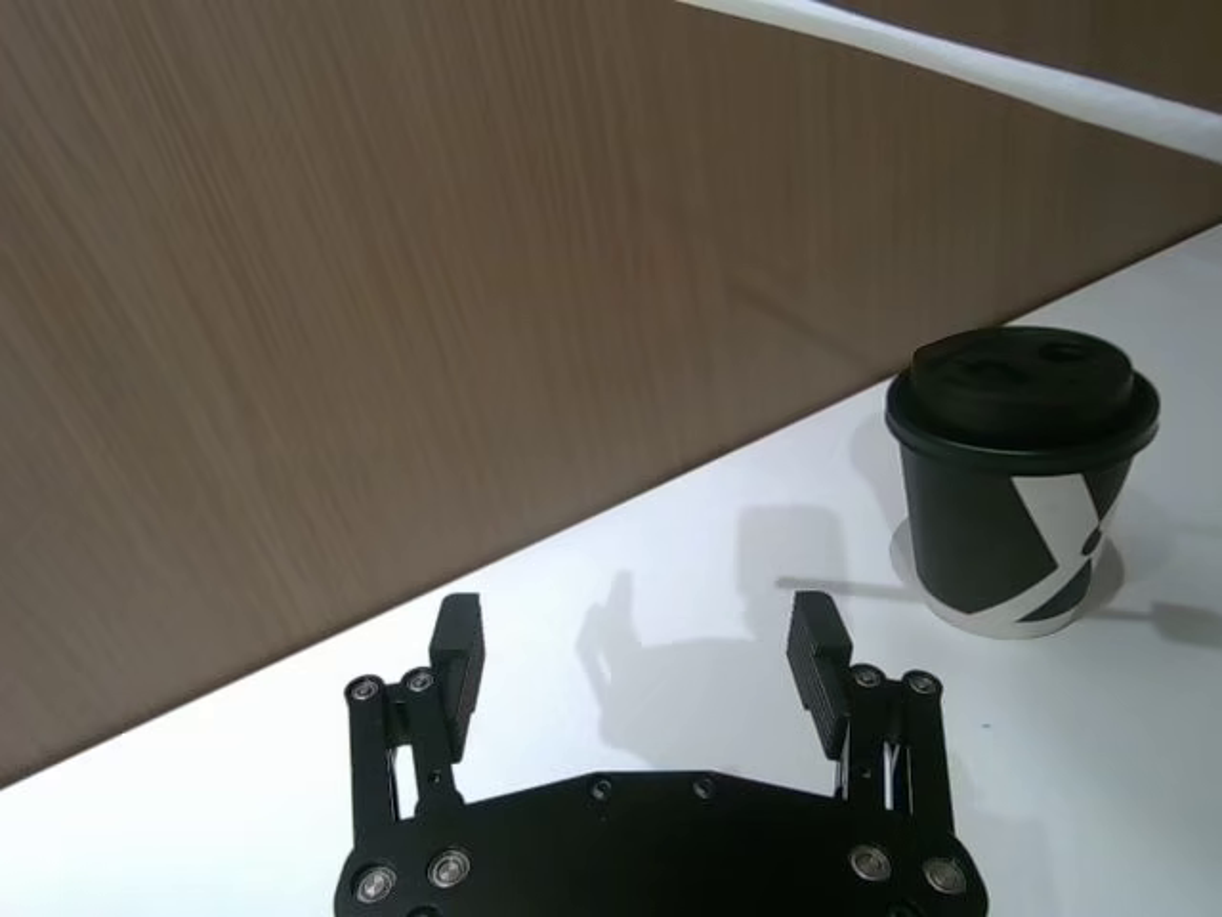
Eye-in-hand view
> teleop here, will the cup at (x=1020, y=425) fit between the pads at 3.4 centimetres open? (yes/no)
no
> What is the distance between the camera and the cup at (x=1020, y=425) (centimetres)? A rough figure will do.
25
